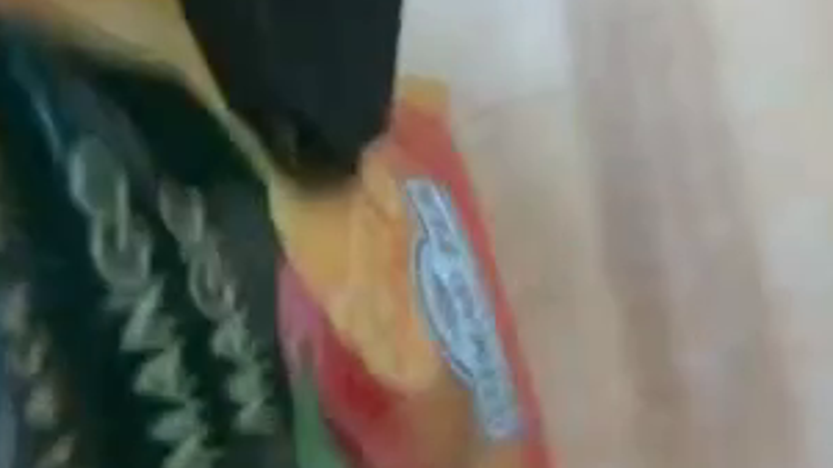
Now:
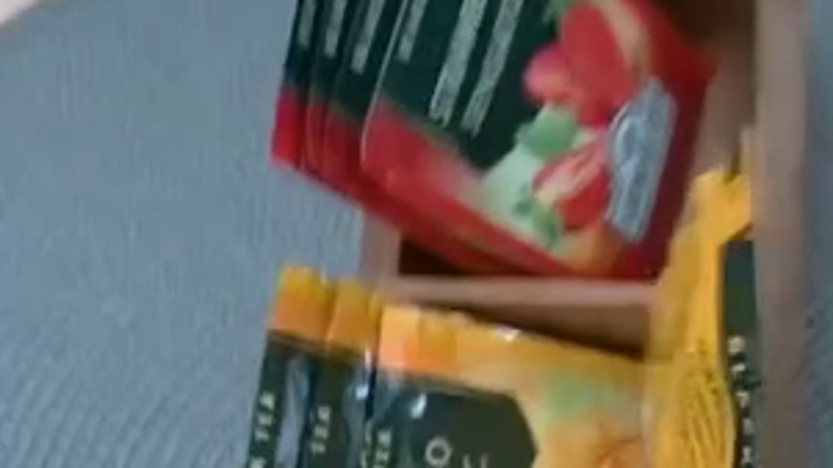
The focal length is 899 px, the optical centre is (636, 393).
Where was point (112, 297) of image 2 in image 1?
out of view
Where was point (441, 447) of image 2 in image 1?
moved
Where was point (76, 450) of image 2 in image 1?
out of view
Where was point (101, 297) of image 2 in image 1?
out of view
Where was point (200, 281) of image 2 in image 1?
out of view
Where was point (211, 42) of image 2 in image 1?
out of view
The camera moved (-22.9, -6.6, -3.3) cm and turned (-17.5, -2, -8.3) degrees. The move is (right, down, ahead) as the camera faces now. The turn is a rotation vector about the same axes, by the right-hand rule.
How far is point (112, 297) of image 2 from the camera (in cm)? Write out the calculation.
In image 1: out of view, so can't triangulate
Estimated depth ≈ 22.6 cm
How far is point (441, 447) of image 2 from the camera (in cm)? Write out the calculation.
In image 1: it moved, so can't triangulate
Estimated depth ≈ 14.2 cm
